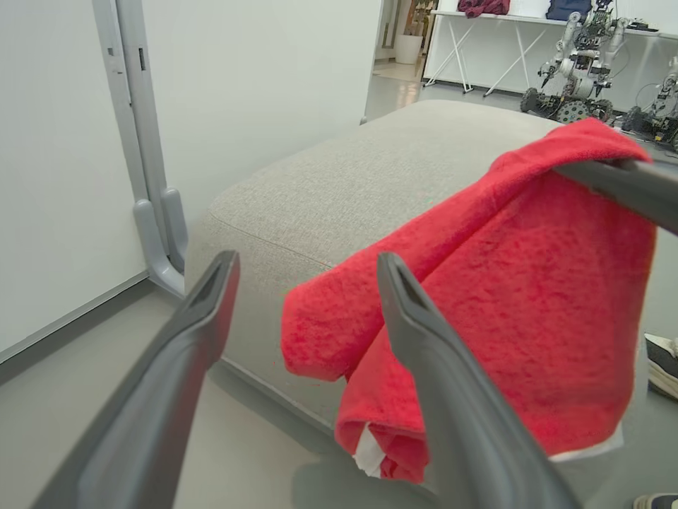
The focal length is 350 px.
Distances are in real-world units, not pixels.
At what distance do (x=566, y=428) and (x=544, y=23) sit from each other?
4.072 metres

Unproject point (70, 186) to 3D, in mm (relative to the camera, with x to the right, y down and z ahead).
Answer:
(-431, -110, 501)

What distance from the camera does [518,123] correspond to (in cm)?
90.6

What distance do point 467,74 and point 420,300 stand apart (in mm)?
4254

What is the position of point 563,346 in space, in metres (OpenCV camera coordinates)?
(0.096, 0.039, 0.159)

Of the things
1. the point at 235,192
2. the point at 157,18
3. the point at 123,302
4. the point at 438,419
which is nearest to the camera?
the point at 438,419

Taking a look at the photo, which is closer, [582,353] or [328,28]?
[582,353]

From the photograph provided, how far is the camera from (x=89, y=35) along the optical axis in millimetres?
447

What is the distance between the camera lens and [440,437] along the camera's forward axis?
0.227ft

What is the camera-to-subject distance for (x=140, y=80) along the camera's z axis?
1.788 feet

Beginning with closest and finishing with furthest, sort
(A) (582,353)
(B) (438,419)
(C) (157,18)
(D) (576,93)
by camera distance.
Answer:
(B) (438,419)
(A) (582,353)
(C) (157,18)
(D) (576,93)

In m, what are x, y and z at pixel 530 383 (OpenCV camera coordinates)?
(0.085, 0.058, 0.165)

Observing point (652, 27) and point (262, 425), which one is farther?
point (652, 27)

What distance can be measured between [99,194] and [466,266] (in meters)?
0.619

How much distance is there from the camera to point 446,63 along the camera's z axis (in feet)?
12.181

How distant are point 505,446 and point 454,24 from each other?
4.324 metres

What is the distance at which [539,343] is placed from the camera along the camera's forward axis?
0.160 m

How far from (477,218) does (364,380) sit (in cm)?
9.8

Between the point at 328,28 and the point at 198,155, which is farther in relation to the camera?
the point at 328,28

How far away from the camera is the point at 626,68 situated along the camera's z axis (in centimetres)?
295.5

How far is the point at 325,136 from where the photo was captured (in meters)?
1.185

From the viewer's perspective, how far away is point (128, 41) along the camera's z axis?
503 millimetres
